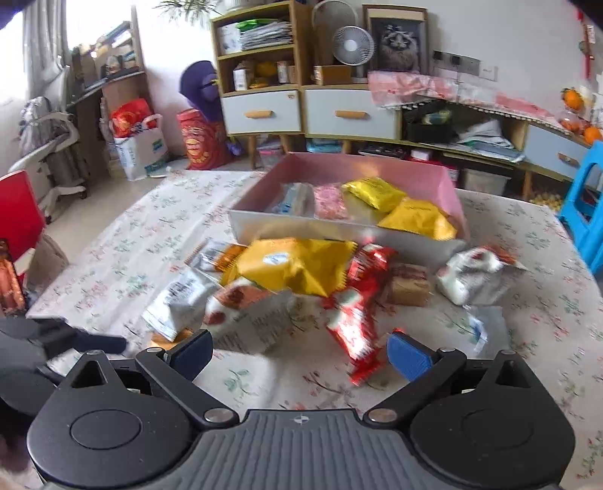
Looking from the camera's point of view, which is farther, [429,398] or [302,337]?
[302,337]

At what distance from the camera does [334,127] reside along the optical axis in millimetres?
1032

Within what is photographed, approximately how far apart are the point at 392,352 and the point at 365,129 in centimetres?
107.4

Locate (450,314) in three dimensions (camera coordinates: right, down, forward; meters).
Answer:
(0.131, 0.043, 0.224)

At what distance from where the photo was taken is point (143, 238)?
1.206ft

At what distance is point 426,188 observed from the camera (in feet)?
1.269

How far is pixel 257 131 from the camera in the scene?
113.3 centimetres

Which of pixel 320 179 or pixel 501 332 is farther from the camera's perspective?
pixel 320 179

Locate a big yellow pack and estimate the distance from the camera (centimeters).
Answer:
(298,264), 23.0 centimeters

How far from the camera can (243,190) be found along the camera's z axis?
44.1cm

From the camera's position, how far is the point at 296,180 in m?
0.438

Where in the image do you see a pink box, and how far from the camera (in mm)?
[339, 230], 265 mm

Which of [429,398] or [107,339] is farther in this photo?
[107,339]

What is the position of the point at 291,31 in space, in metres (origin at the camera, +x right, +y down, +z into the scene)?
(-0.046, -0.911, 0.799)

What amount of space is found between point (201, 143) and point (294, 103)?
1.926ft

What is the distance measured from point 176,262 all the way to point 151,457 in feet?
1.011

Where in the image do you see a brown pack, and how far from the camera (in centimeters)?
(409, 283), 22.9 centimeters

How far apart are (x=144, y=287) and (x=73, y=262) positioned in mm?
201

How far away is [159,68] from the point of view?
1267mm

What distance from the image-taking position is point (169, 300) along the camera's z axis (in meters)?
0.243
